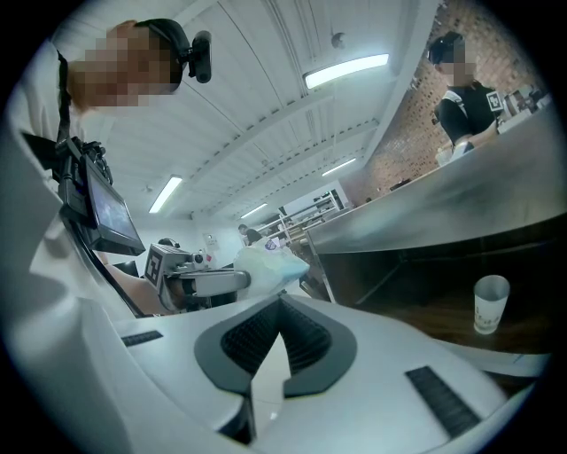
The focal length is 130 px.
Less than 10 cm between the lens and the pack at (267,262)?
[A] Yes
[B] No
[B]
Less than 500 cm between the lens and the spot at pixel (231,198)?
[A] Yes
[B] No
[A]
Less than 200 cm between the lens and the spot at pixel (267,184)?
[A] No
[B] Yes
[A]
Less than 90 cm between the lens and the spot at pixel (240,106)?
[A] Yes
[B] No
[B]
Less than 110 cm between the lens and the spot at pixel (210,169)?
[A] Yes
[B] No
[B]
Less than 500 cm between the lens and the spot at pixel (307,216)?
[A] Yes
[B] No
[A]
